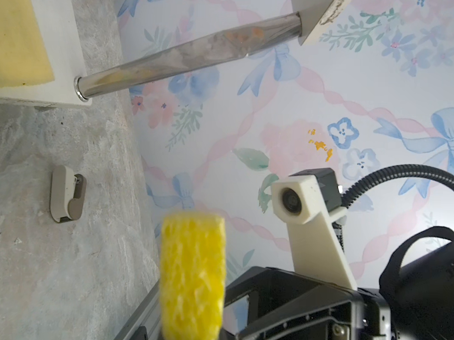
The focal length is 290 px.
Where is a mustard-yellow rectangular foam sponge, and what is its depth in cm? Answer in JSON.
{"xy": [11, 55], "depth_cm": 23.5}
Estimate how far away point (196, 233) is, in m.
0.072
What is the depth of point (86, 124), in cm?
48.1
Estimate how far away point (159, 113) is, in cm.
74.8
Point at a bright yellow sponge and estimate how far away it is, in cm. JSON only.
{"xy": [192, 257], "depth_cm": 7.0}
